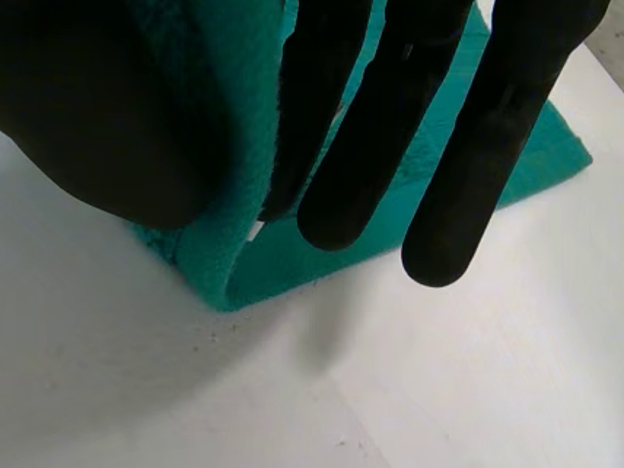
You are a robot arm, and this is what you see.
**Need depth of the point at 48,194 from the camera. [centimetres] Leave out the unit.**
12.7

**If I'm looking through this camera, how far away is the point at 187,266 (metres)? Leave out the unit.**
0.132

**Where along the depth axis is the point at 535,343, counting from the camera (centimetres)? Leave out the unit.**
22.6

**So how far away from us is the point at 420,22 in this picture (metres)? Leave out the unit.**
0.123

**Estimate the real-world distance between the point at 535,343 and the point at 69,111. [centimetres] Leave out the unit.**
20.5

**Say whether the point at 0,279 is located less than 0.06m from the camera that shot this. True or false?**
false

